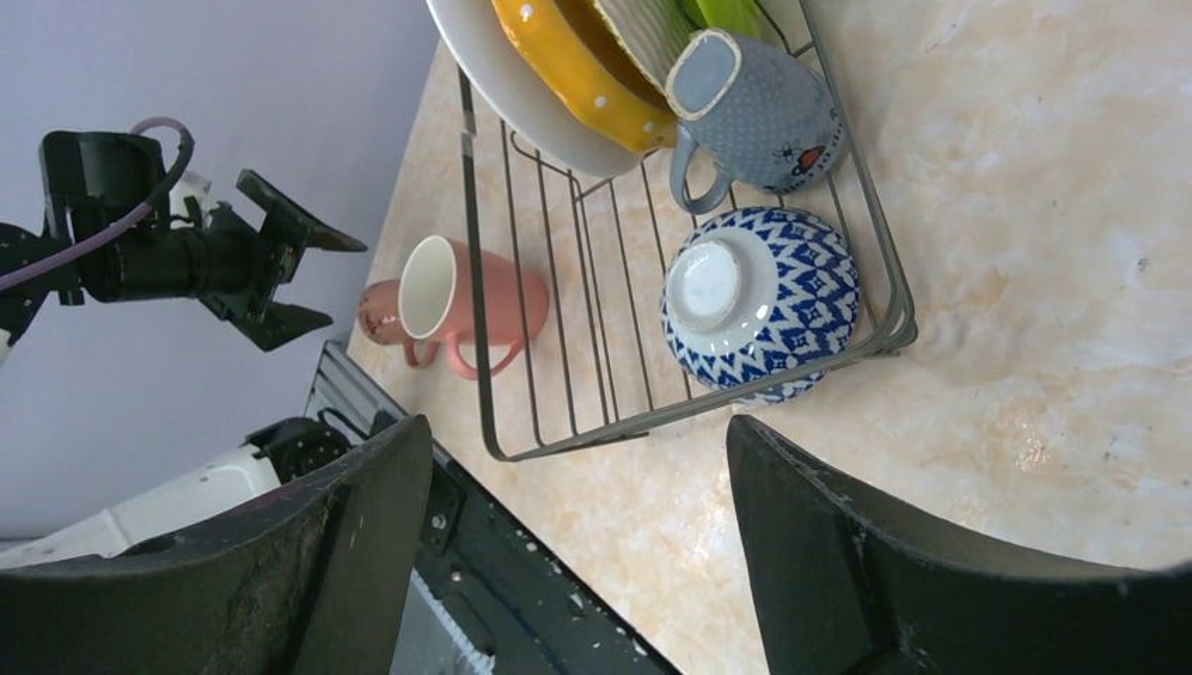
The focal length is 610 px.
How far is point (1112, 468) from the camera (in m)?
0.25
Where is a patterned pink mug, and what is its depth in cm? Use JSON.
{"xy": [436, 274], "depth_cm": 49.7}
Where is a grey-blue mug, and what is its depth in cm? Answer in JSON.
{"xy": [751, 99], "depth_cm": 29.1}
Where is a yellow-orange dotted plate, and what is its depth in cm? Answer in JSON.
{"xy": [564, 42], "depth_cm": 31.0}
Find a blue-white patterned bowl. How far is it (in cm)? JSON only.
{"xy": [759, 291], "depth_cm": 30.2}
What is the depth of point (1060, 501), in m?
0.26
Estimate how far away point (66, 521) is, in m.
0.71
